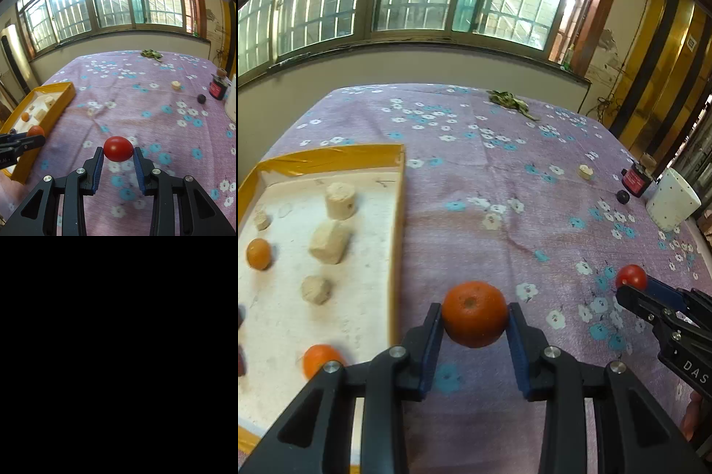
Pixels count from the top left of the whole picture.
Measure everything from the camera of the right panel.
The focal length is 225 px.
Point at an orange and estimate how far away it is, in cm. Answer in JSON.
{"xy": [474, 313], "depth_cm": 10.2}
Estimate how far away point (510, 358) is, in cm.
16.5
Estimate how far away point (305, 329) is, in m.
0.140
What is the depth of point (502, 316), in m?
0.108
